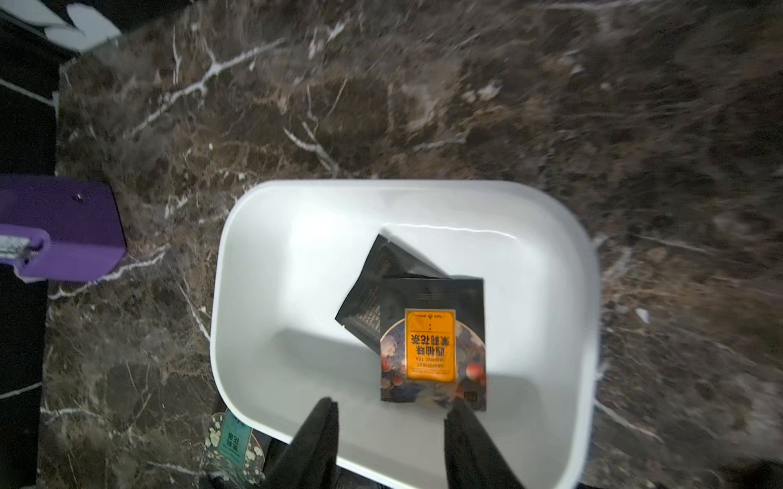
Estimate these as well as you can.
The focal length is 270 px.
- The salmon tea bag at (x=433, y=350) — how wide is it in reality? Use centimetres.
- About 7.6 cm
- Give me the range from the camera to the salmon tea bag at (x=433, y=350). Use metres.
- About 0.198 m
